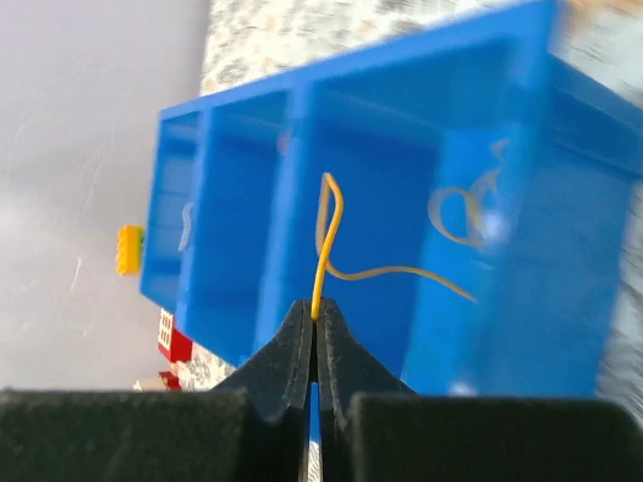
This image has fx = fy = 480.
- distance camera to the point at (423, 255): 332 millimetres
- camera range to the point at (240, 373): 87 millimetres
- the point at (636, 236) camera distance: 226 millimetres
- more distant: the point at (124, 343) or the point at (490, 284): The point at (124, 343)
